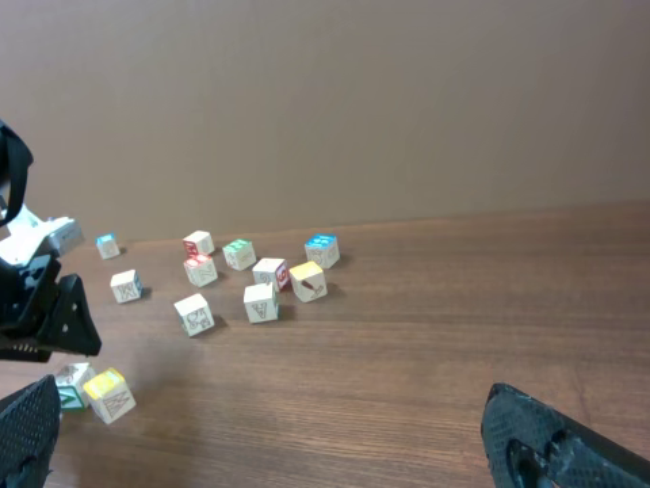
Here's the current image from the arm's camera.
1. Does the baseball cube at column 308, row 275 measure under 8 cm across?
Yes
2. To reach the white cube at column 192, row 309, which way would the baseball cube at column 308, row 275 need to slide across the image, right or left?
left
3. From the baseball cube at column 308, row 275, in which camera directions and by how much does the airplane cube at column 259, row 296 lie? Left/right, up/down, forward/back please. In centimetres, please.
left: 5.2, down: 2.0 and back: 1.9
